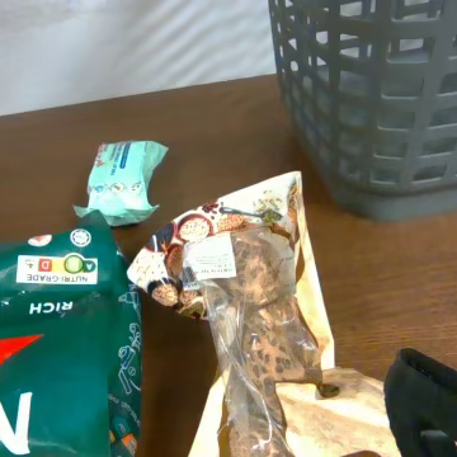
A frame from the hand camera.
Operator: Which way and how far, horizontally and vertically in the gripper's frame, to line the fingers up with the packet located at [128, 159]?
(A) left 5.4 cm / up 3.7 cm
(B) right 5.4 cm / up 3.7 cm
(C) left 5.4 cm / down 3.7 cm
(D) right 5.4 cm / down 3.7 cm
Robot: C
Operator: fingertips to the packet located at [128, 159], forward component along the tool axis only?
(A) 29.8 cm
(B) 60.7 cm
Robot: A
